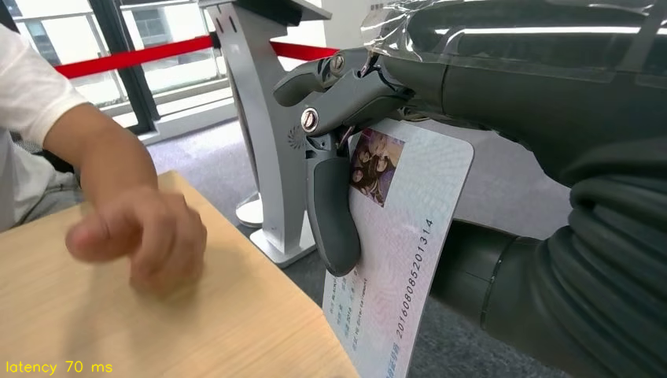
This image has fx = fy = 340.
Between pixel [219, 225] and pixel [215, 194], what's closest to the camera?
pixel [219, 225]
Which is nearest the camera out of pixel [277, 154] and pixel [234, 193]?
pixel [277, 154]
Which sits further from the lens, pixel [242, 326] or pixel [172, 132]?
pixel [172, 132]
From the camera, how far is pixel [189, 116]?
10.8 feet
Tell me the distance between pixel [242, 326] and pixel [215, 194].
6.5 feet
